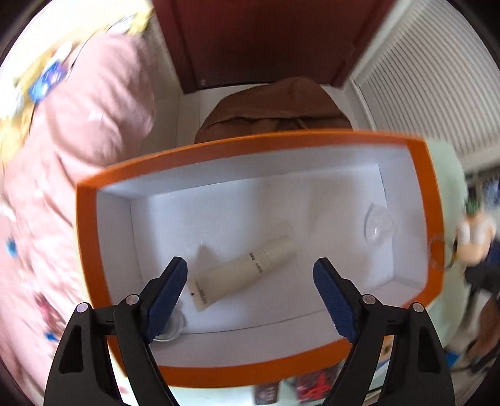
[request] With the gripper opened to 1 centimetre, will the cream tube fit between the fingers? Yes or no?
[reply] No
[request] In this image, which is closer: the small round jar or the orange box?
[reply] The orange box, by the look of it.
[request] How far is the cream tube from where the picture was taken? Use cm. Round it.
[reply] That's 14 centimetres.
